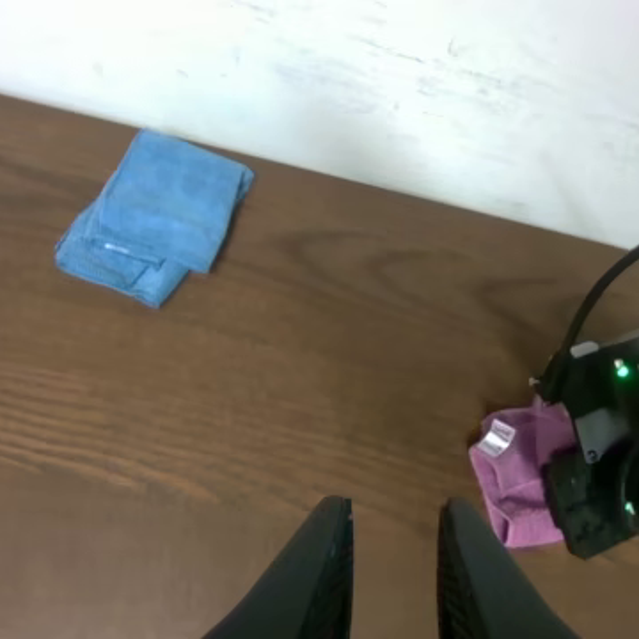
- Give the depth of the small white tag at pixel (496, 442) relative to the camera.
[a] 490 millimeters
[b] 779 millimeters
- [a] 490 millimeters
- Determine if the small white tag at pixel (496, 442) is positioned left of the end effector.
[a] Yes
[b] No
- [b] No
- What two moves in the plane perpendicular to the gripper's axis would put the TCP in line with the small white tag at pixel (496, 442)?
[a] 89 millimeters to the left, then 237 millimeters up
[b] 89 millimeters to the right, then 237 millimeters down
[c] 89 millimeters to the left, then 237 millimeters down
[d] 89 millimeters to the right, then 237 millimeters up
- [b] 89 millimeters to the right, then 237 millimeters down
